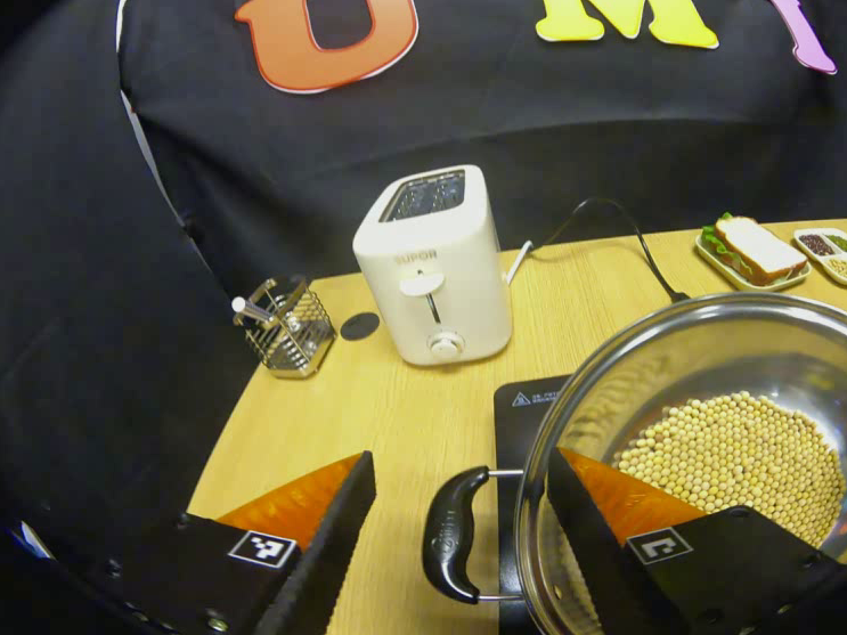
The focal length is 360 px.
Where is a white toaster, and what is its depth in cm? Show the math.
Position in the image: (437, 265)
Edges: (367, 283), (499, 256)
Size in pixels = √((499 - 367)² + (283 - 256)²) = 135 px
Real size ≈ 11.2 cm
Distance from the camera = focal length · real size / size in pixels = 360 · 11.2 / 135 = 29.9 cm
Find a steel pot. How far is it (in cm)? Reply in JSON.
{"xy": [766, 343], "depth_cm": 17.9}
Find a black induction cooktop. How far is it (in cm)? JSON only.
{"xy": [528, 406], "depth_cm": 24.9}
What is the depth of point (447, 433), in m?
0.29
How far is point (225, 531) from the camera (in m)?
0.06
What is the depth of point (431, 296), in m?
0.30
